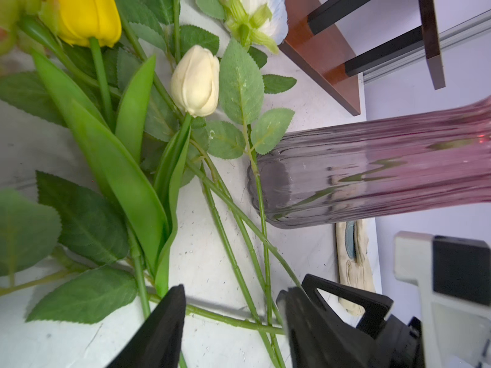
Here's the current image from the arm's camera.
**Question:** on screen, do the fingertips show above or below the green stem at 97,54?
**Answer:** below

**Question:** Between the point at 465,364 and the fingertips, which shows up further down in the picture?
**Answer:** the point at 465,364

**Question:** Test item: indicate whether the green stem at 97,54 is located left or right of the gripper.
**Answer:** left

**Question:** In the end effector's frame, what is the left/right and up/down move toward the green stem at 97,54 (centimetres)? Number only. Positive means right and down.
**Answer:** -8.2, -9.6

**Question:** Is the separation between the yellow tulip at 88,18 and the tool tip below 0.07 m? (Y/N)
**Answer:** N

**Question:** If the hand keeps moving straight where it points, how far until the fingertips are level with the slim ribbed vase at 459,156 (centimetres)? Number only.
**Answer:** 5.7

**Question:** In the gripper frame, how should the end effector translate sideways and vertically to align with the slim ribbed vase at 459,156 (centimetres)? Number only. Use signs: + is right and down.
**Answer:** +13.6, -4.4

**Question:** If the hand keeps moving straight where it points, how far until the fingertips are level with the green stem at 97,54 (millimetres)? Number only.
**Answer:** 76

